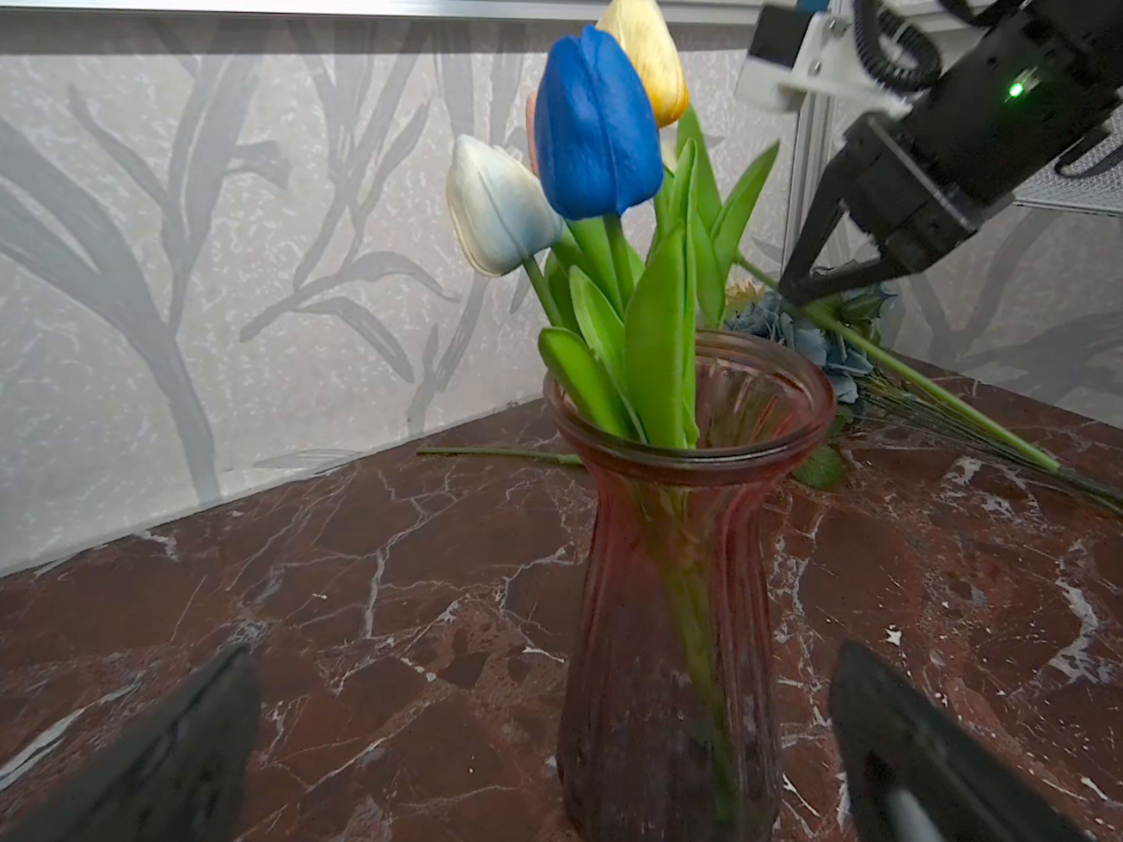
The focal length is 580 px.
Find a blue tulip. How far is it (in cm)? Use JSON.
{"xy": [594, 116], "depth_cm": 13.1}
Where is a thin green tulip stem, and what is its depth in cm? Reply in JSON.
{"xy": [1019, 445], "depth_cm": 53.0}
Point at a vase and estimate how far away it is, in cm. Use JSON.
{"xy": [669, 753], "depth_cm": 22.4}
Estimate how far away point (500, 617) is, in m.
0.39
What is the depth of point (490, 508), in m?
0.49
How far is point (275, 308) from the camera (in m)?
0.54
